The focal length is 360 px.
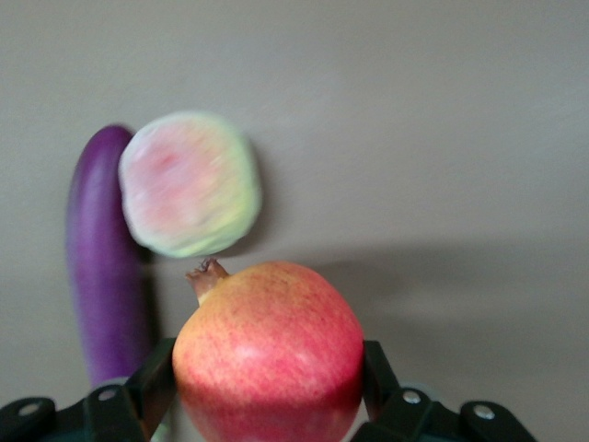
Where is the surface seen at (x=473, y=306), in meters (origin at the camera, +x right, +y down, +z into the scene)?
(0.113, 0.053, 0.226)

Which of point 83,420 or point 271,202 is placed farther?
point 271,202

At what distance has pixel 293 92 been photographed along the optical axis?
0.746 feet

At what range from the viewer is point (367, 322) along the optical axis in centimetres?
23.0

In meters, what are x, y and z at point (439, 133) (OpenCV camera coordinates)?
(0.090, -0.056, 0.223)

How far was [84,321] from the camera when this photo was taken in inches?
8.18

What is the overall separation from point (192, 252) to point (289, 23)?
0.514 ft

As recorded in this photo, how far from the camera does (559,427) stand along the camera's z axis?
225 mm

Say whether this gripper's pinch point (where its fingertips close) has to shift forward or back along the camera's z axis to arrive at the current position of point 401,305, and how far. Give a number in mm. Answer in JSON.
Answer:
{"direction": "forward", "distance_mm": 64}

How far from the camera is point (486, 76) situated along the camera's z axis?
0.220 m

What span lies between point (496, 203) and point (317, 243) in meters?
0.116

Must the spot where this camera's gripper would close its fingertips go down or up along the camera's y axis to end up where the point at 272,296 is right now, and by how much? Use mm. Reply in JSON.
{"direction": "up", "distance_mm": 32}

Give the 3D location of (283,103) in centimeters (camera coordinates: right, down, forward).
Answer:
(-0.8, -7.6, 22.8)

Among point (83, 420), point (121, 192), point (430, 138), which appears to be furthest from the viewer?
point (430, 138)

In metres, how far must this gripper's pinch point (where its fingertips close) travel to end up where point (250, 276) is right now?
0.042

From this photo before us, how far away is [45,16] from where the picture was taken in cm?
23.5

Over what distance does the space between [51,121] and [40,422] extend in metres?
0.210

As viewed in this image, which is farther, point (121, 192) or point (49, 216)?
point (49, 216)

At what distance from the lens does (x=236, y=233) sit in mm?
189

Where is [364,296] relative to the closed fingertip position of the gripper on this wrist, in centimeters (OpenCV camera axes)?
(5.5, -1.2, 6.6)

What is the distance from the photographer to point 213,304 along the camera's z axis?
0.459 ft

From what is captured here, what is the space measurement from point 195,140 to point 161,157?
1.8 centimetres

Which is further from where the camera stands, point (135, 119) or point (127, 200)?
point (135, 119)

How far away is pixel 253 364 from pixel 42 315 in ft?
0.664

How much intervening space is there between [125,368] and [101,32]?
0.708 ft

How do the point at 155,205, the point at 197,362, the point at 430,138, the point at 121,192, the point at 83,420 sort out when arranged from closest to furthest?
1. the point at 83,420
2. the point at 197,362
3. the point at 155,205
4. the point at 121,192
5. the point at 430,138

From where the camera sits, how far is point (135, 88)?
0.233 m
